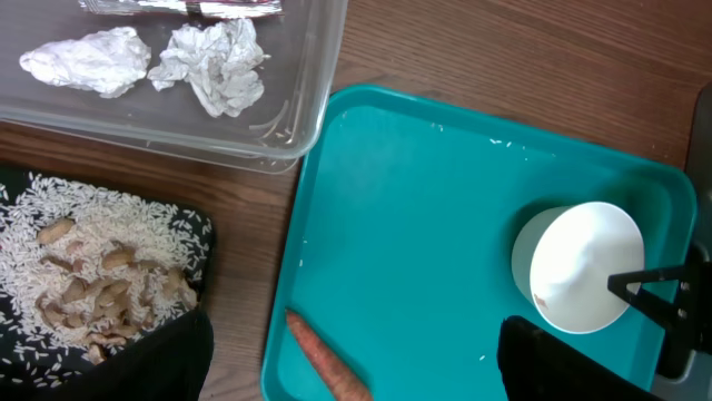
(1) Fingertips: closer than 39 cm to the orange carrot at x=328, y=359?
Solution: Yes
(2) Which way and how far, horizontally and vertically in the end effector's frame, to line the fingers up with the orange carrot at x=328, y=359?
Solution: Left 2.4 cm, down 18.5 cm
